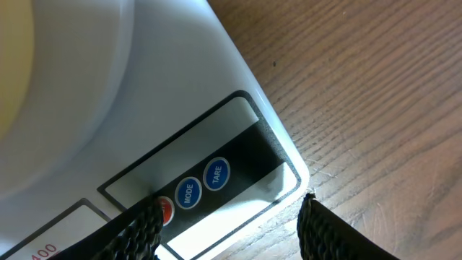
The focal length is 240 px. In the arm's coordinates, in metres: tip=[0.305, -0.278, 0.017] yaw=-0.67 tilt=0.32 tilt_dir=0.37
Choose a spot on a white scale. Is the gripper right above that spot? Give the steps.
White scale: pixel (146, 118)
Where the gripper would land: (228, 204)
Gap right in the picture: about -0.031 m
Gap up in the picture: about 0.039 m
Picture right, in the arm's axes = (cos(yaw), sin(yaw)) = (cos(-0.67), sin(-0.67)) = (0.784, -0.621)
Picture up, in the arm's axes = (-sin(yaw), cos(yaw)) = (0.621, 0.784)
Move = gap right * picture right + gap up * picture up = -0.031 * (0.784, -0.621) + 0.039 * (0.621, 0.784) = (0.000, 0.050) m
Target = tip + move = (0.305, -0.278) + (0.000, 0.050) = (0.305, -0.228) m
Length of the move = sqrt(0.000^2 + 0.050^2) = 0.050 m
Lined up (within 0.02 m)? 0.050 >= 0.02, so no
